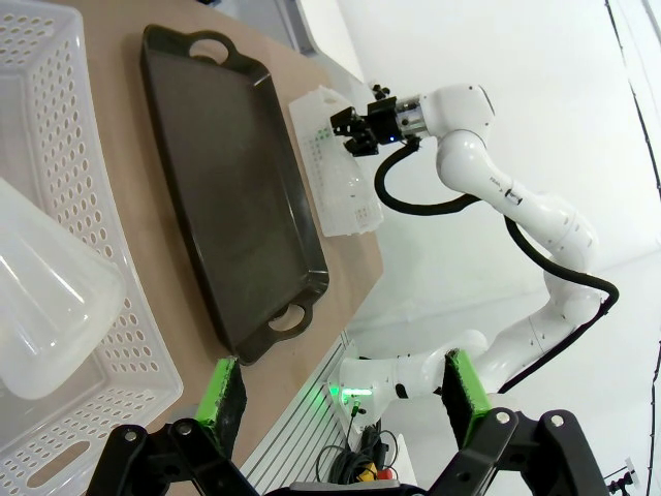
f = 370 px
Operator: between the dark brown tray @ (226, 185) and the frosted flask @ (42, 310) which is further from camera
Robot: dark brown tray
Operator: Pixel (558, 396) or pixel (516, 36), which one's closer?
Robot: pixel (516, 36)
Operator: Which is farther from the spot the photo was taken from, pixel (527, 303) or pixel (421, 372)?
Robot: pixel (527, 303)
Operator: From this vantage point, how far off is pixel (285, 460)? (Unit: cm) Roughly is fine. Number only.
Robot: 69
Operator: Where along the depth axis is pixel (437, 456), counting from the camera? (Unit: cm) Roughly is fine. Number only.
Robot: 166
